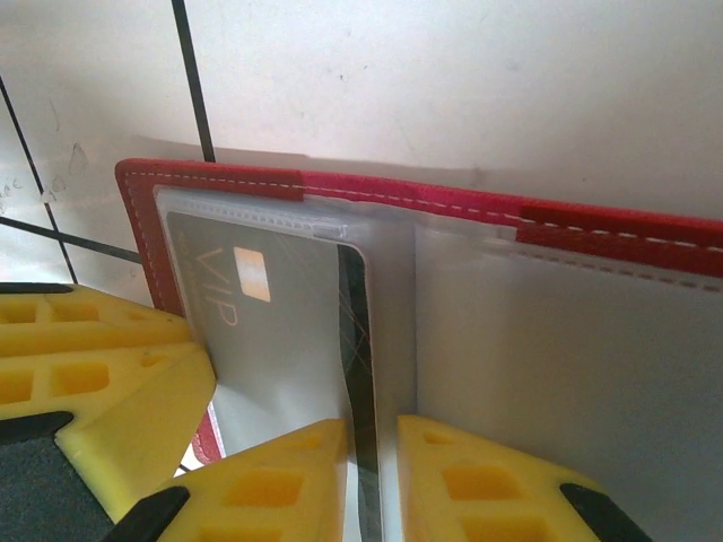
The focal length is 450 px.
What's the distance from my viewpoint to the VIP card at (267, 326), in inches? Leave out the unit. 3.9
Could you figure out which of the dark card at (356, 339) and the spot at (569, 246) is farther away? dark card at (356, 339)
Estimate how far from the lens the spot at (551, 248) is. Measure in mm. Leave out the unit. 65
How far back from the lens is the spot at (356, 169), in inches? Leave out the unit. 3.2
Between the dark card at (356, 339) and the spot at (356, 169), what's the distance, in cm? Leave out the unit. 3.1
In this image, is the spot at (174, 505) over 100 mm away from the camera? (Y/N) N
